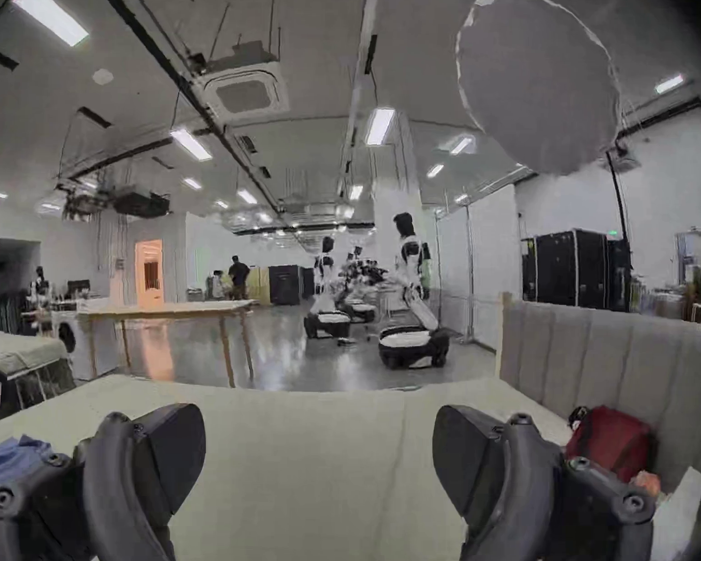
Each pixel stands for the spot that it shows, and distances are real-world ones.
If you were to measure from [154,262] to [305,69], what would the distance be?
6382 millimetres

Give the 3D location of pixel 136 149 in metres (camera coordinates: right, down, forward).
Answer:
(-4.000, -2.624, 3.358)

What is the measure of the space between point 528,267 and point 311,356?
386.2 centimetres

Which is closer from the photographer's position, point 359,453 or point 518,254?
point 359,453

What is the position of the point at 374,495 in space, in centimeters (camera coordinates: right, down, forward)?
(6.7, 45.7, 42.4)

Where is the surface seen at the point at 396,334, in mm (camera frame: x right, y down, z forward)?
(472, 538, 2548)

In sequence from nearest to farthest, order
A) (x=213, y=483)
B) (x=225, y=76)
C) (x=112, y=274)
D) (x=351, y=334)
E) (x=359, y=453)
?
(x=213, y=483) → (x=359, y=453) → (x=225, y=76) → (x=351, y=334) → (x=112, y=274)

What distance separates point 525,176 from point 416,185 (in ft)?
13.258

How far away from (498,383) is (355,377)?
1597 millimetres

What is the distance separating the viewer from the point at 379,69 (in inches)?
161.19

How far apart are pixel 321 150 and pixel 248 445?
816.1 cm

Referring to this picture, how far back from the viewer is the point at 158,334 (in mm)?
4213

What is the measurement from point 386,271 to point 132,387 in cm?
212.4

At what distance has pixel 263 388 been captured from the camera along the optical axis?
2.094m

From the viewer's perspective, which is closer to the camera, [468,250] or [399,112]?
[468,250]

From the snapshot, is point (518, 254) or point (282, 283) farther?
point (282, 283)

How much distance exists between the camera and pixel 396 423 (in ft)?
2.426

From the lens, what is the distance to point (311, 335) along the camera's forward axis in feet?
12.369

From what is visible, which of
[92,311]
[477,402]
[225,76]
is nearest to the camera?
[477,402]

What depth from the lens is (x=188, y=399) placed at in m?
0.827

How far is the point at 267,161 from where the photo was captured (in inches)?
299.68

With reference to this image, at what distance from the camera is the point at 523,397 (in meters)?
0.775

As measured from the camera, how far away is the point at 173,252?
237.19 inches
